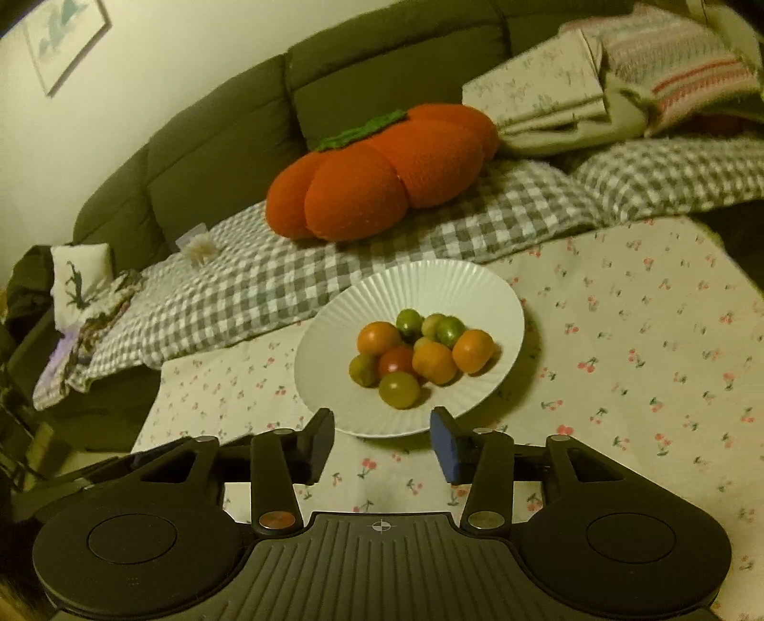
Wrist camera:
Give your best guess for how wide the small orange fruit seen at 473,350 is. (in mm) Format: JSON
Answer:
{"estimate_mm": 27}
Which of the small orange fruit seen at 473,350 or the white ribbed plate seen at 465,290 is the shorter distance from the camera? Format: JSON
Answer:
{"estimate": "small orange fruit"}
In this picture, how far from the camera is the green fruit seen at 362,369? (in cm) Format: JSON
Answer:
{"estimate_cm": 30.1}
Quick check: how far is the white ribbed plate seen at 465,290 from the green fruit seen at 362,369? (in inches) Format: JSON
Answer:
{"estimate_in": 4.9}
